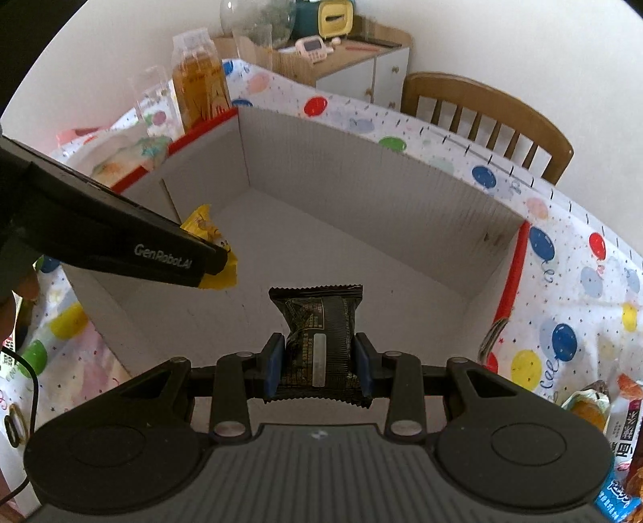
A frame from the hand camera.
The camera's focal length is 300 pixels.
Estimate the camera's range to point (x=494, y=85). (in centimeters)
73
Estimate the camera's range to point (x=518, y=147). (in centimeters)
58
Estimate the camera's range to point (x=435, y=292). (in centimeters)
25
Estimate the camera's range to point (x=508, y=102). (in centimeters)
51
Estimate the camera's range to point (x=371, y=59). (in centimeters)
64
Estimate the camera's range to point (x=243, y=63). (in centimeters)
45
